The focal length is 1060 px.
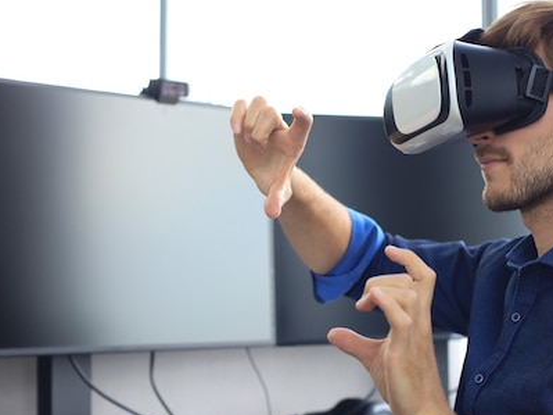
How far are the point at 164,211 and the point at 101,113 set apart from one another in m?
0.19

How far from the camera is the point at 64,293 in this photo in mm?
1659

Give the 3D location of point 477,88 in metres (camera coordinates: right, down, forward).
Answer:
(0.23, -0.14, 1.21)

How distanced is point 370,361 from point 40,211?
691mm

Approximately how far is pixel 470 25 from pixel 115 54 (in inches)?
78.3

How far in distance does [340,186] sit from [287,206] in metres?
0.41

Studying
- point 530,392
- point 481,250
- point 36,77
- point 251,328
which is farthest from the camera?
point 36,77

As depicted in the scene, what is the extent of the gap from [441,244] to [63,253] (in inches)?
23.1

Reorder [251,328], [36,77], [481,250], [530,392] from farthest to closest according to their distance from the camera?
[36,77] > [251,328] > [481,250] > [530,392]

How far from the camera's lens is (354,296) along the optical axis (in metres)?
1.63

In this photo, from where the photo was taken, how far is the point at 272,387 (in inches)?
78.7

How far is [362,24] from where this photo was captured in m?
4.46

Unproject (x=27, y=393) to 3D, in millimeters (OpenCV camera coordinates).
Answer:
(-415, 309, 1769)

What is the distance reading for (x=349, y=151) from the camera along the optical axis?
195 centimetres

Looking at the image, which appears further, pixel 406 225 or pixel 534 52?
pixel 406 225

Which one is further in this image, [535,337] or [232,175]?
[232,175]

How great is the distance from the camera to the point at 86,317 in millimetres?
1682

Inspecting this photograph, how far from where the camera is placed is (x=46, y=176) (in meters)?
1.66

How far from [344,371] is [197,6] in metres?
2.75

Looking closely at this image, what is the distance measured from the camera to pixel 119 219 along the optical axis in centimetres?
173

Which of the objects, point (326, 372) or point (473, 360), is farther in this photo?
point (326, 372)

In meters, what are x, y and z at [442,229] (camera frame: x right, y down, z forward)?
(0.31, 0.04, 1.99)

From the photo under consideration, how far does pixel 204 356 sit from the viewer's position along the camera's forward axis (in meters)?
1.94
